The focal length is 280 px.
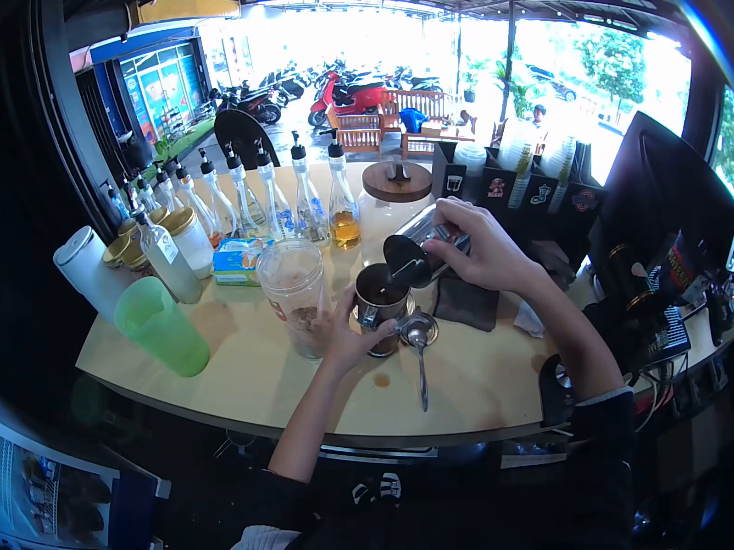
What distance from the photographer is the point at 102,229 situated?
0.527 m

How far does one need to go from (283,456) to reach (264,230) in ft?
1.611

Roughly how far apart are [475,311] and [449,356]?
112 millimetres

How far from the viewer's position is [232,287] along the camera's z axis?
57.5cm

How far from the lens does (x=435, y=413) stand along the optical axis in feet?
1.361

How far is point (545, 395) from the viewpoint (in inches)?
16.17

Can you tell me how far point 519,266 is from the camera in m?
0.242

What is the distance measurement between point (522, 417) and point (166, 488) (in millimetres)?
1690

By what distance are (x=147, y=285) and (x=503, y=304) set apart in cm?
66.3

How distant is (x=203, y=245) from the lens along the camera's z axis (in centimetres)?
56.8

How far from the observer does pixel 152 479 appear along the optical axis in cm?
82.6

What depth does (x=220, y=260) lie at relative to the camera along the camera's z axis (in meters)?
0.554

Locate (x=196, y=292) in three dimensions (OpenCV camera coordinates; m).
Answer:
(-0.397, 0.038, 0.571)

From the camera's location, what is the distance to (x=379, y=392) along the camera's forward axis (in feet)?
1.443

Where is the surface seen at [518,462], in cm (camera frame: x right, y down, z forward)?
(63.3, 74.4, 83.4)

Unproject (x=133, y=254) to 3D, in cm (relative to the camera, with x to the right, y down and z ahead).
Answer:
(-52.1, -5.1, 47.3)
